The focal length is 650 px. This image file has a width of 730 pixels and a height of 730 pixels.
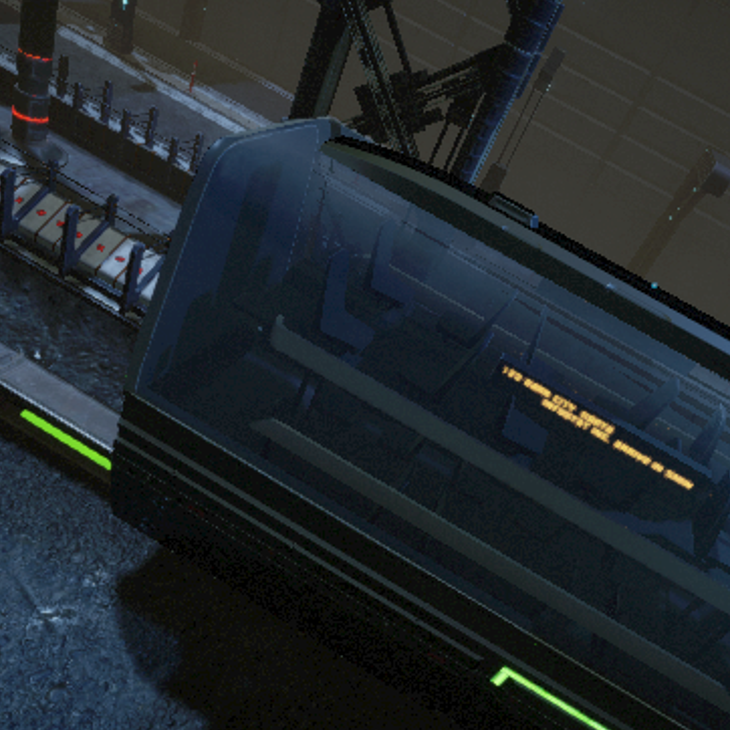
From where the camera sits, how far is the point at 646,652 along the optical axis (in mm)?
5863

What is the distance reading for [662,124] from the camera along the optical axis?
18.8 meters

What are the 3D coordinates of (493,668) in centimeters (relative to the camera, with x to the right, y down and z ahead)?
(133, 309, 652)

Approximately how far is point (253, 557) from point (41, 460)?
4148 mm

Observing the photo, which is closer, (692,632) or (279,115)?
(692,632)

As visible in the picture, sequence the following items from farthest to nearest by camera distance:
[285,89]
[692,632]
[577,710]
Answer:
[285,89] > [692,632] > [577,710]

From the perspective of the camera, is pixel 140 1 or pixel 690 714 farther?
pixel 140 1

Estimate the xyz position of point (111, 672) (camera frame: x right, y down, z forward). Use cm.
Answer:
(-281, 349, 780)

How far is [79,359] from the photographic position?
35.7 ft

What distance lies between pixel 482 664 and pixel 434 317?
7.68 metres

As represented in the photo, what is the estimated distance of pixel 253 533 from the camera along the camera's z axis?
6998 millimetres

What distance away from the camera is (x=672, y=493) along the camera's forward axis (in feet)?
22.0

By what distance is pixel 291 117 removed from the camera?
31.8ft

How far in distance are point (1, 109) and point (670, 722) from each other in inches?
649

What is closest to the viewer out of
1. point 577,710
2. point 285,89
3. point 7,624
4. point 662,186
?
point 577,710

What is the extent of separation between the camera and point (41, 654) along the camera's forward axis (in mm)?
7732

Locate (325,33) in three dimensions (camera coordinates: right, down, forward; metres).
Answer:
(-0.50, -4.60, 8.96)

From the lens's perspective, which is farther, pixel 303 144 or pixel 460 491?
pixel 460 491

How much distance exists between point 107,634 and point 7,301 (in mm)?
5884

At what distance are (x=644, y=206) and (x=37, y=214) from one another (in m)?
17.1

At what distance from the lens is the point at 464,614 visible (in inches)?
249

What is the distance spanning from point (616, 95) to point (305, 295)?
53.4 ft

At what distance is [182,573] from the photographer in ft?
29.5
